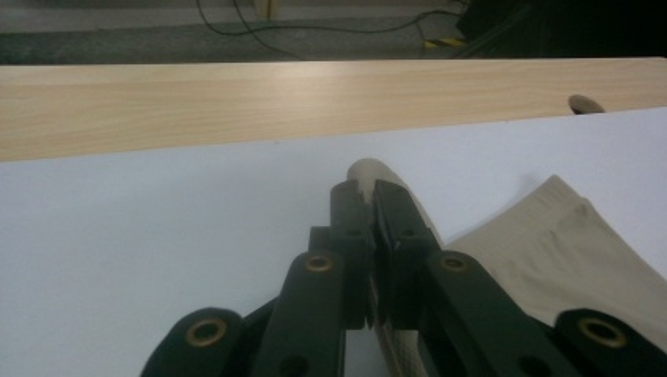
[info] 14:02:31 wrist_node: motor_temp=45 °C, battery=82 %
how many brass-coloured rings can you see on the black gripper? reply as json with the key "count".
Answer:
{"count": 4}
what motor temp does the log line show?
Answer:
45 °c
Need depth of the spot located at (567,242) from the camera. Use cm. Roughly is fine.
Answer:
23 centimeters.
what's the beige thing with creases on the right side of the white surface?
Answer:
it's a piece of beige fabric, maybe a garment.
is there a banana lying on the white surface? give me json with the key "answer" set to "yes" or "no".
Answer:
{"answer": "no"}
